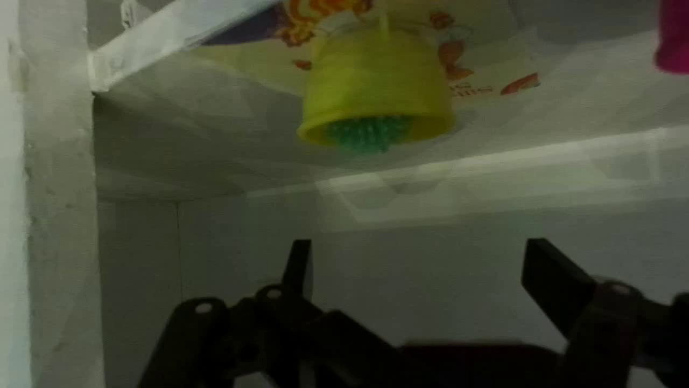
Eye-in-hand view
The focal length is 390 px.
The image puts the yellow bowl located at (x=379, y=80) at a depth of 12.7 centimetres.
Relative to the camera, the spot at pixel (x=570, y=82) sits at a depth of 22.3 centimetres.
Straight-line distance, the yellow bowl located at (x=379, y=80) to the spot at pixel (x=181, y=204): 74.0 centimetres.
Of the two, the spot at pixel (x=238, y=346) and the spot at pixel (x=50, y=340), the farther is the spot at pixel (x=50, y=340).
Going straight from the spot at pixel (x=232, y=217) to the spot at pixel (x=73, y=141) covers 54.6 centimetres.
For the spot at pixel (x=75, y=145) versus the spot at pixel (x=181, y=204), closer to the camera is the spot at pixel (x=75, y=145).
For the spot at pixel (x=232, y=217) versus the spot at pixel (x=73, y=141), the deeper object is the spot at pixel (x=232, y=217).
